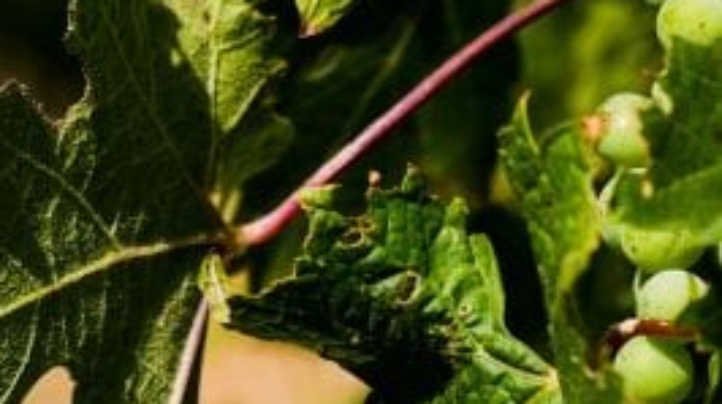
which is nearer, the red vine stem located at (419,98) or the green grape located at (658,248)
the green grape

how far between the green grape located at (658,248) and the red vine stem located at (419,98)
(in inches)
approx 4.1 in

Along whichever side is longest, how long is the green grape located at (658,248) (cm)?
Somewhere around 1.3 cm.

